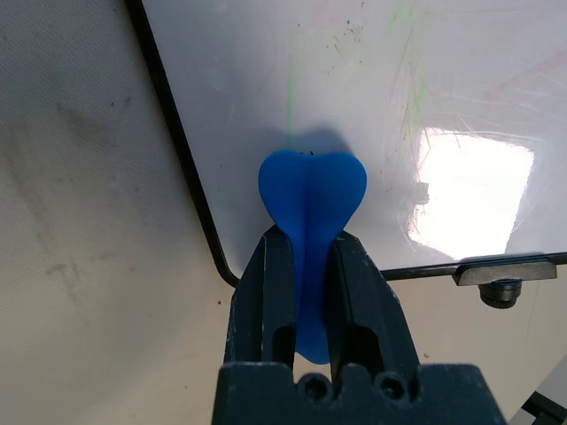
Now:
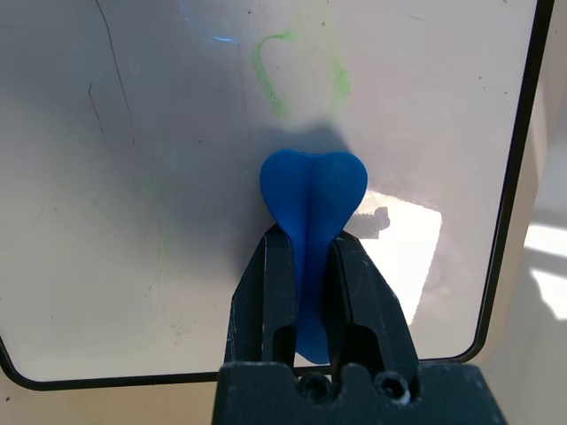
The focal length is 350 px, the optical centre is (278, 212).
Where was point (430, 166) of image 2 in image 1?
out of view
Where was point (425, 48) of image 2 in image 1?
out of view
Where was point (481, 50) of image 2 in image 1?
out of view
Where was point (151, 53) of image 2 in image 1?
out of view
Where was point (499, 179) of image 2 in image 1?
out of view
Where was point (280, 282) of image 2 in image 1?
on the gripper
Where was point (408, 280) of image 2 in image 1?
out of view
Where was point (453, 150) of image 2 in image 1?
out of view
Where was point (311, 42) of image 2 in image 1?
out of view
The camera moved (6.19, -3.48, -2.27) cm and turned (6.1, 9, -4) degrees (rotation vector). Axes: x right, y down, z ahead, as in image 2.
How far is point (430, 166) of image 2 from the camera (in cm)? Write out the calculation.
Match in image 1: out of view, so can't triangulate
Estimated depth ≈ 12.4 cm
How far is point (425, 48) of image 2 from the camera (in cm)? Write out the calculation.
Match in image 1: out of view, so can't triangulate
Estimated depth ≈ 10.9 cm
